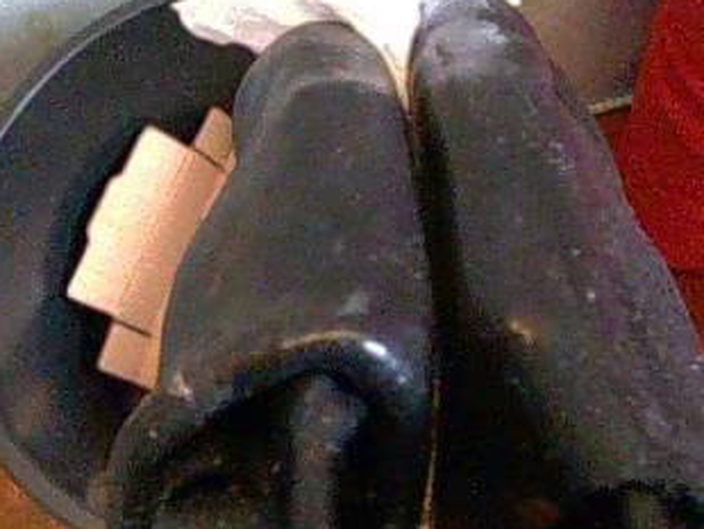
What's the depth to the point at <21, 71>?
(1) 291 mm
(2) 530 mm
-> (2)
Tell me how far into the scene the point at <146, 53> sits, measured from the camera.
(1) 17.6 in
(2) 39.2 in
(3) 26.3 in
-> (1)
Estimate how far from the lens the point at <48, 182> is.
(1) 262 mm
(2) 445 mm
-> (2)
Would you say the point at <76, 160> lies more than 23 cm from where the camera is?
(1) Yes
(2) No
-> (1)
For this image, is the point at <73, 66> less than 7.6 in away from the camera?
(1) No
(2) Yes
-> (1)
